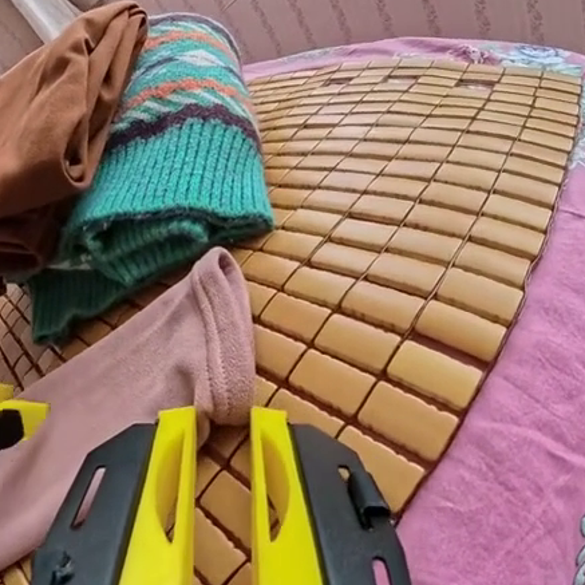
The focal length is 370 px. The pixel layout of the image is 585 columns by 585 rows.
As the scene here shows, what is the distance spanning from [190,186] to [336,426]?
185 millimetres

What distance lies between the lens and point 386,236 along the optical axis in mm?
224

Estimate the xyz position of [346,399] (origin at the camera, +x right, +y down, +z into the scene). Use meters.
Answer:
(0.025, 0.046, 0.162)

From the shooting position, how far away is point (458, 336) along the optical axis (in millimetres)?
164

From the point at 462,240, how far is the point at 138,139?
0.250 metres

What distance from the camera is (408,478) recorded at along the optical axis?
0.428 ft

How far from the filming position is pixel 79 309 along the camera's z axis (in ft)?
0.900

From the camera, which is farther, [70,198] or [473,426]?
[70,198]

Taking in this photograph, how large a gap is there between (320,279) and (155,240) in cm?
11.7

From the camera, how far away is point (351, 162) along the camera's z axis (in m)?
0.294

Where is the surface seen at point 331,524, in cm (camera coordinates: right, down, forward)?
(1.0, 4.8, 7.0)

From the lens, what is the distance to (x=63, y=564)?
50 mm

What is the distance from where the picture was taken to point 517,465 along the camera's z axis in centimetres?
12.2

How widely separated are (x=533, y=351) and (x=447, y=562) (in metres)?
0.095

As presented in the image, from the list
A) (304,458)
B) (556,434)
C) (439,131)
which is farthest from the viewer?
(439,131)

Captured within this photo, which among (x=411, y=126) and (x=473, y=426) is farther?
(x=411, y=126)

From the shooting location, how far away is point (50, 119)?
20.4 cm

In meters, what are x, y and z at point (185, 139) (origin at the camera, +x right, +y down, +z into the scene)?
(-0.075, -0.120, 0.276)

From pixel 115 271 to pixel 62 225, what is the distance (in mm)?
57

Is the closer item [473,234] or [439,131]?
[473,234]

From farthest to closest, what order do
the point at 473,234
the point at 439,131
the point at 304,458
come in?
1. the point at 439,131
2. the point at 473,234
3. the point at 304,458

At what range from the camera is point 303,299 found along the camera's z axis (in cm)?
21.3

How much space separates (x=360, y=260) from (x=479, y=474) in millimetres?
129
